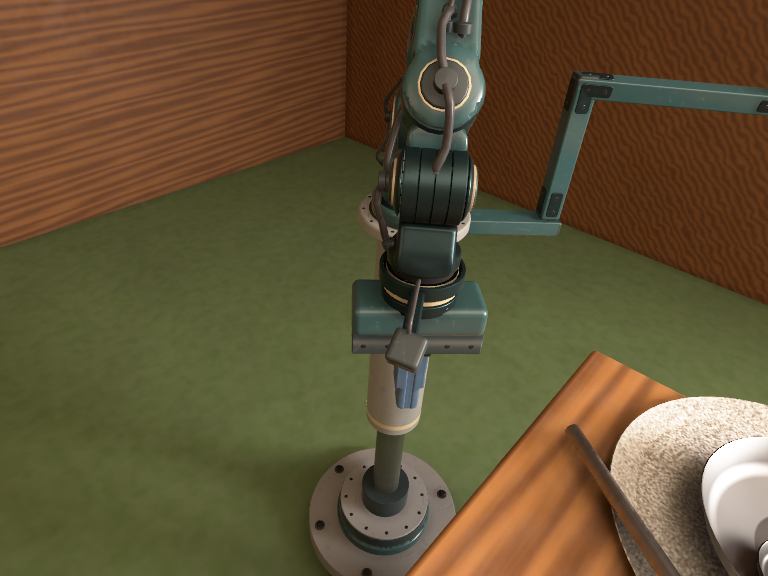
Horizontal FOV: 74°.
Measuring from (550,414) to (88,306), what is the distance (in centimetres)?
185.9

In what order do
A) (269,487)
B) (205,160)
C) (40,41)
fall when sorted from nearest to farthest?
(269,487) → (40,41) → (205,160)

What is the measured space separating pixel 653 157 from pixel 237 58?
2.127m

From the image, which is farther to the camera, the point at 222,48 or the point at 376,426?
the point at 222,48

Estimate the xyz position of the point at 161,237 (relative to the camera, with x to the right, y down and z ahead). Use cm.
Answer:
(-104.2, -23.6, 239.2)

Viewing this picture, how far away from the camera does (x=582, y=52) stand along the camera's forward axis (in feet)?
7.612

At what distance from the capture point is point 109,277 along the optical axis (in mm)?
2122

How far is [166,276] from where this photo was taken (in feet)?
7.057

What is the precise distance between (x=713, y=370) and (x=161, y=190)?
266.4 cm

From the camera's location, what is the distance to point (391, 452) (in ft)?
3.707

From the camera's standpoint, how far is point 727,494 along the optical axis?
60.7 cm

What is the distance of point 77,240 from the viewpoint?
2.329 m

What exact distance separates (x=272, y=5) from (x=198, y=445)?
232.0 cm

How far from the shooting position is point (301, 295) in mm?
2102

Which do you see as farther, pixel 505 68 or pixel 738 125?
pixel 505 68

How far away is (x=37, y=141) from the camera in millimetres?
2178

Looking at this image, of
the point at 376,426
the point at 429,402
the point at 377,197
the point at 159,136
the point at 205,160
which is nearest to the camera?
the point at 377,197

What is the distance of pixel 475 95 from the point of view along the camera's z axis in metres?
0.336

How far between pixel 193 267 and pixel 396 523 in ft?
4.790

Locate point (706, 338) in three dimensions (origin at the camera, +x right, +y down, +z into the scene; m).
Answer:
(1.285, 0.201, 2.036)

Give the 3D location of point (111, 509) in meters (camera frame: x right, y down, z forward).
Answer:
(-0.709, 0.576, 1.329)

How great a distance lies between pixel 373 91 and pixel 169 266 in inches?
69.53

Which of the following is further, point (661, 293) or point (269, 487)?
point (661, 293)
